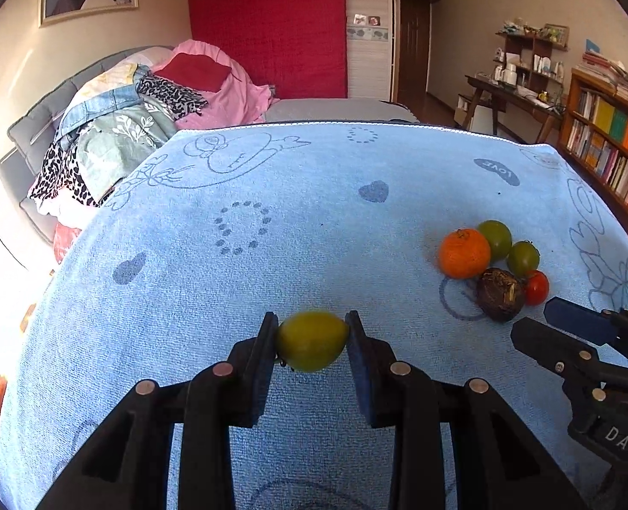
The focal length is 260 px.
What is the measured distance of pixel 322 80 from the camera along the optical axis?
7.986 feet

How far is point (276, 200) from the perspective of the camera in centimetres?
24.0

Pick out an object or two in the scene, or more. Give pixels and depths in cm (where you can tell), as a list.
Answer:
- blue towel (271, 248): 19.9 cm
- orange (464, 254): 15.7 cm
- desk (510, 94): 124.0 cm
- yellow-green tomato (312, 340): 10.2 cm
- bookshelf (614, 149)

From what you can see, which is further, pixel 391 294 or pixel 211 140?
pixel 211 140

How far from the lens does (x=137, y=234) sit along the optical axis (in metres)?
0.212

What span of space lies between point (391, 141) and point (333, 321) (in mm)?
327

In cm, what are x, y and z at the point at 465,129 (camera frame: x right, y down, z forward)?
(161.6, -132.4, 224.1)

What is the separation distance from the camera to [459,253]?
0.159 m

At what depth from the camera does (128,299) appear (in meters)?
0.162

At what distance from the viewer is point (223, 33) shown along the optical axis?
6.796ft

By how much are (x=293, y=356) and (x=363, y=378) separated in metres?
0.033

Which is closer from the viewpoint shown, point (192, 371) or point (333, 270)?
point (192, 371)

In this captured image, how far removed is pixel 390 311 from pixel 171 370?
14.0 cm

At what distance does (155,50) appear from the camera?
1286 millimetres

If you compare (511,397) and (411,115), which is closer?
(511,397)

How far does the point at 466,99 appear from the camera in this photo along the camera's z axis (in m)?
2.167

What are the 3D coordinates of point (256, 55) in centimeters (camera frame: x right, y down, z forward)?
(-63.2, -219.9, 225.4)

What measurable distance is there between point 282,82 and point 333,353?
306.6 cm
